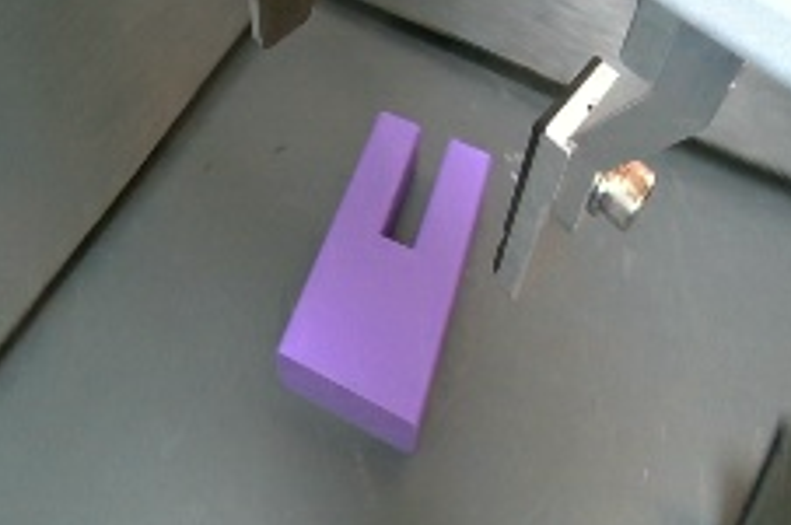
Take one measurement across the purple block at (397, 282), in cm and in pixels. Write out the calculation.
Physical span ≈ 5.0 cm
Edge pixels: (322, 251), (451, 304)
Apparent span = √((451 - 322)² + (304 - 251)²) = 139 px
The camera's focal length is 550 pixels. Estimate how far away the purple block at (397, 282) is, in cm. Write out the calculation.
Distance = focal length × physical span / apparent span = 550 × 5.0 / 139 = 19.8 cm
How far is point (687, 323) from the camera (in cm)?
22.1
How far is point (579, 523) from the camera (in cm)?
18.3
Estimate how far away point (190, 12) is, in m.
0.267
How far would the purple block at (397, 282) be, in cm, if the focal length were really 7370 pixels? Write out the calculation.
Distance = focal length × physical span / apparent span = 7370 × 5.0 / 139 = 265.1 cm
